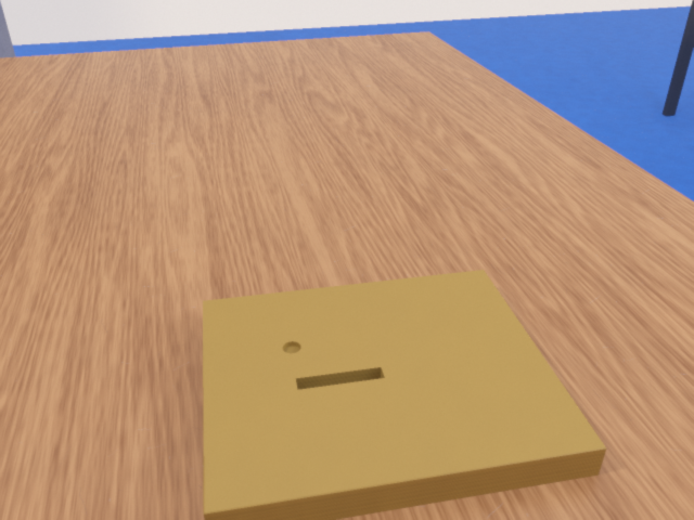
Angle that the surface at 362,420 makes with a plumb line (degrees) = 90
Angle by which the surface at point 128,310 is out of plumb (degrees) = 90
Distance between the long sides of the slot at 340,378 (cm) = 1.0
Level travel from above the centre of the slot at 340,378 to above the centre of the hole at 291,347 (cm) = 4.3
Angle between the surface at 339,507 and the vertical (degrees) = 0
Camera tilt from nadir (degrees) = 58
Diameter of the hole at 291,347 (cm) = 1.2
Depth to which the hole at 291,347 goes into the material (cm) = 0.4
